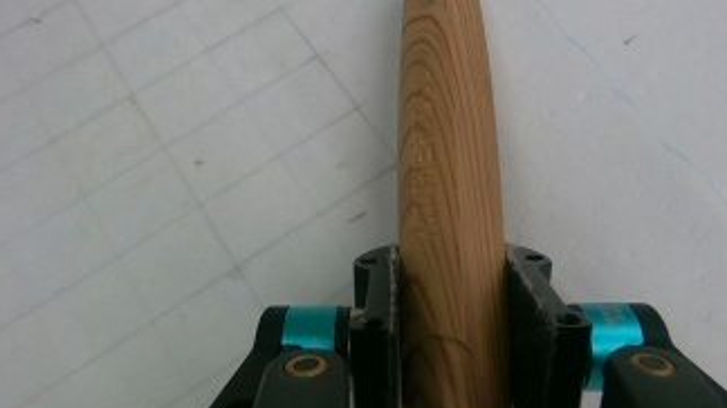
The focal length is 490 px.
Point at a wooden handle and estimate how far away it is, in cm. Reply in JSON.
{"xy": [454, 384], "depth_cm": 7.9}
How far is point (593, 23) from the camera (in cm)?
13.2
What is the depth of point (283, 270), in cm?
11.8
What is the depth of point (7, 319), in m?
0.12
